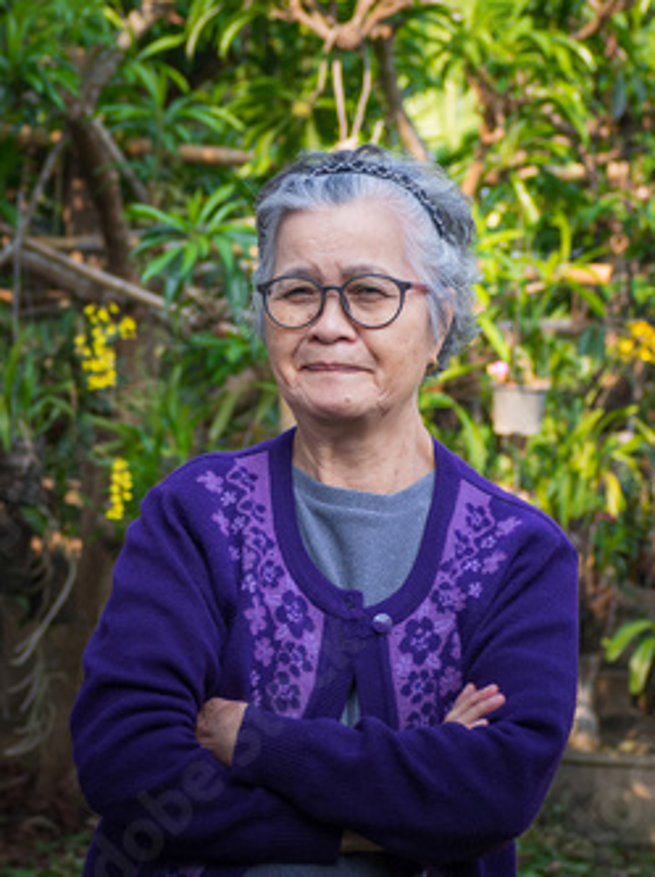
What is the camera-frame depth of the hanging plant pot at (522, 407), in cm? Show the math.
Opposite edges: (491, 410), (544, 410)
Actual size across the line of sight ≈ 12.9 cm
Size in pixels = 544 - 491 = 53 px
Focal length ≈ 1440 px
Distance = focal length × actual size / size in pixels = 1440 × 12.9 / 53 = 350.5 cm
